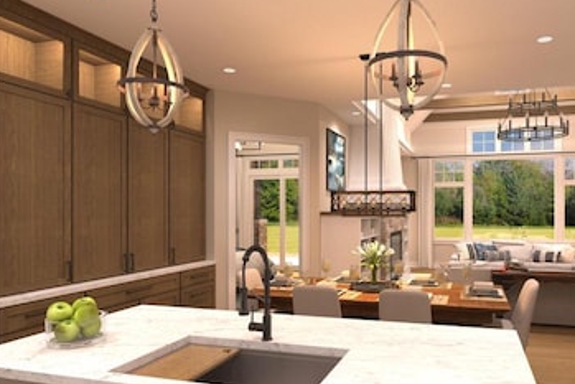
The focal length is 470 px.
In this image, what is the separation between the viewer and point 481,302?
10.5ft

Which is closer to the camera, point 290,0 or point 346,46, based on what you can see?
point 290,0

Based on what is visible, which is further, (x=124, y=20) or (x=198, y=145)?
(x=198, y=145)

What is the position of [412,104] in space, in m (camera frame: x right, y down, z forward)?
(0.43, -0.29, 1.56)

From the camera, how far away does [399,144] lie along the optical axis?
28.7 feet

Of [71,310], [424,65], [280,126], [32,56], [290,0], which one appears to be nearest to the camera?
[424,65]

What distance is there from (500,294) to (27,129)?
3576 mm

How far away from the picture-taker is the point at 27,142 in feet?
11.3

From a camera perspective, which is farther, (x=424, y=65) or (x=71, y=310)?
(x=71, y=310)

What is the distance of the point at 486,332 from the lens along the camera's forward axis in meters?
1.88

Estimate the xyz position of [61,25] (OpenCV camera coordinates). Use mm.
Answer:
(-1616, -1212, 3763)

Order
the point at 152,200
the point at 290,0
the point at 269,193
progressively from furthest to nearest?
the point at 269,193 → the point at 152,200 → the point at 290,0

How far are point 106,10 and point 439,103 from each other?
20.1ft

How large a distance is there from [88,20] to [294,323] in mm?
2847

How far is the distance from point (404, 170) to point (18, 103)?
870cm

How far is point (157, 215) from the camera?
15.3 feet

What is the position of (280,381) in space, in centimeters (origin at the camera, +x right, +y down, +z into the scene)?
(-2, 76, 187)

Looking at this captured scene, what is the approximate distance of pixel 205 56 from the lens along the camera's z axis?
14.5ft

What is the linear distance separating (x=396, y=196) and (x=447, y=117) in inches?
167

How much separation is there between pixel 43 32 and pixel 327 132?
151 inches

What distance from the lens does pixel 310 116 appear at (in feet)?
20.2

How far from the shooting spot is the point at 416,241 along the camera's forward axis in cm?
1069

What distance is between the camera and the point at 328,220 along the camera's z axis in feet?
20.7
